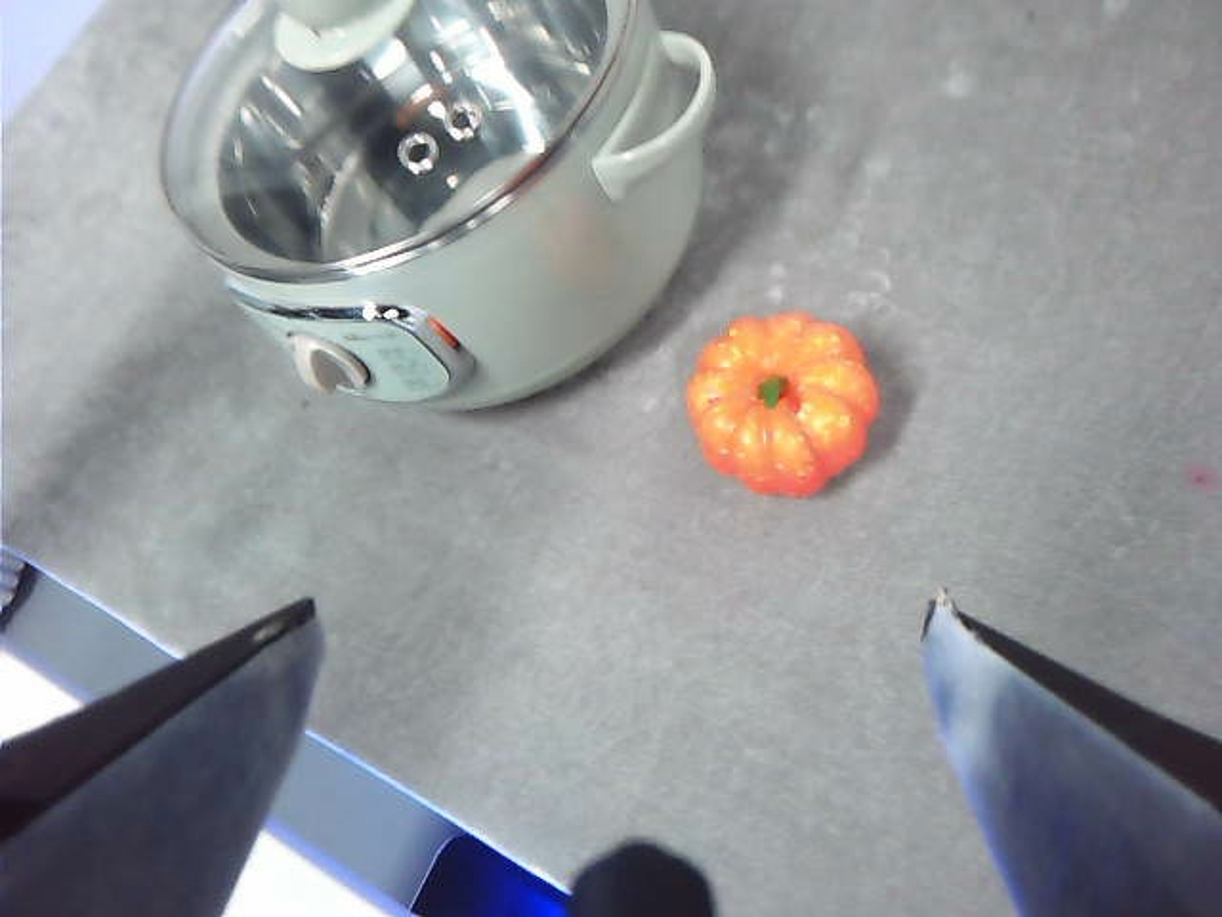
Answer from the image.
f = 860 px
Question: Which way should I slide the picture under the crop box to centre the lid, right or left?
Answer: right

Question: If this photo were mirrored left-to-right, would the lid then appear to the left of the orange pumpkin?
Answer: no

